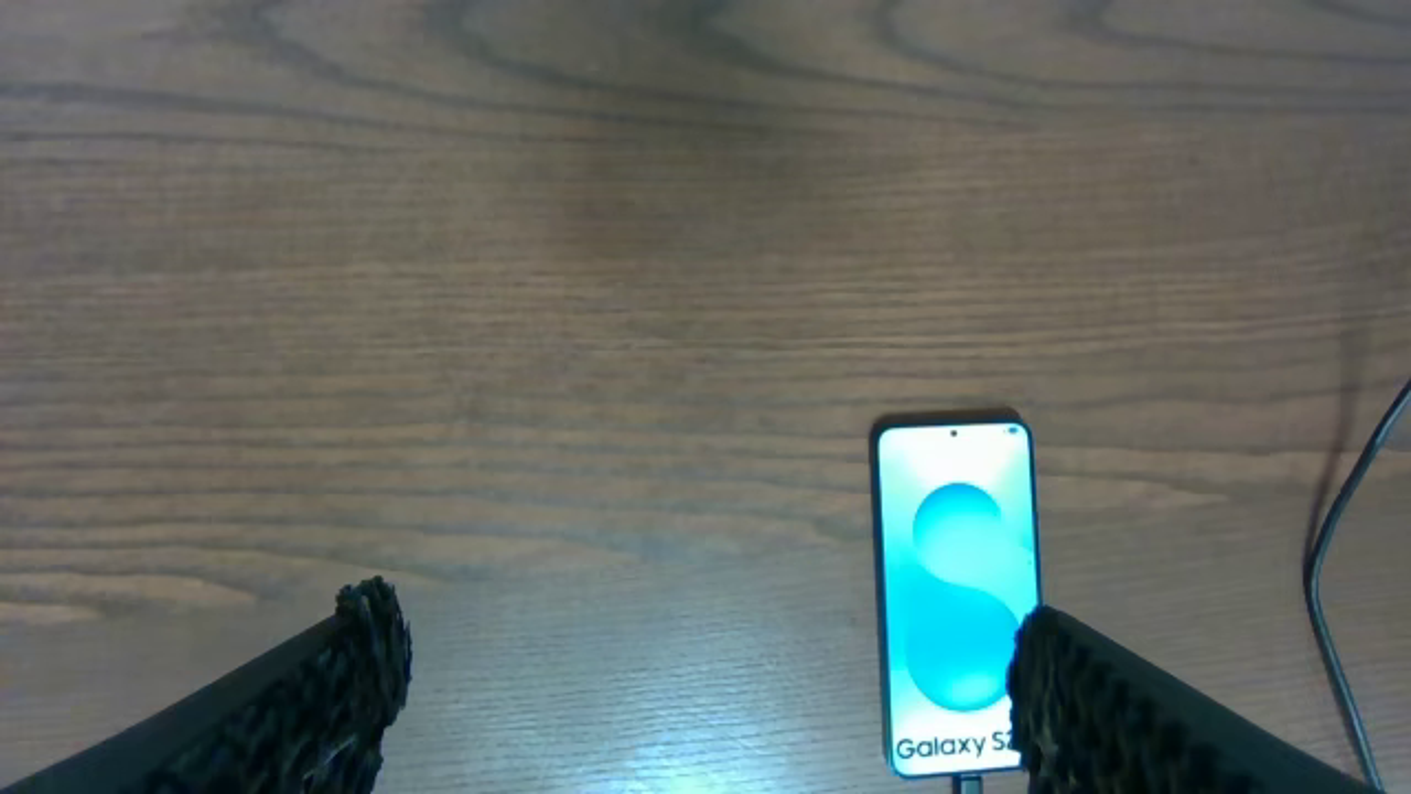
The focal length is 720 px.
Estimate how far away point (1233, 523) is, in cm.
34.8
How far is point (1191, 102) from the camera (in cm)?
36.1
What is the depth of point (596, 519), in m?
0.315
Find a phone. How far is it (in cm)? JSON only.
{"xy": [953, 459], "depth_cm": 32.5}
